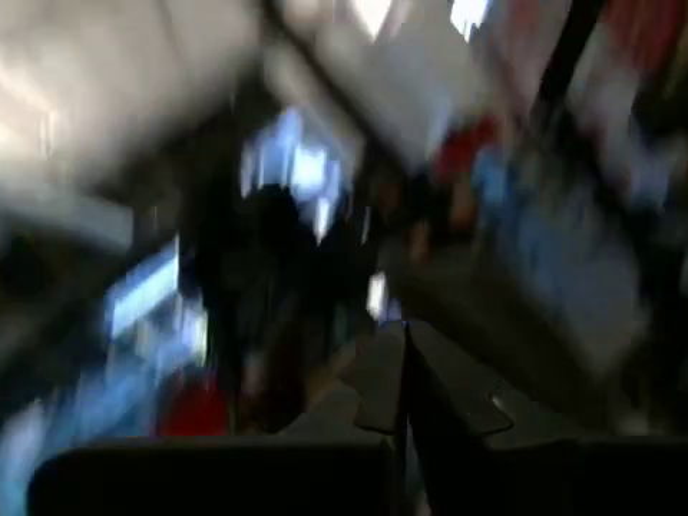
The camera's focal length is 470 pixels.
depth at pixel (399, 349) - 0.088 m
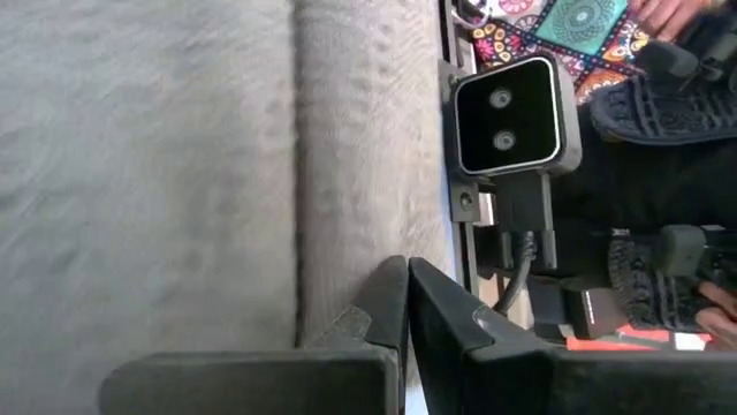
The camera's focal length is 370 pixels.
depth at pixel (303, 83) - 0.109 m
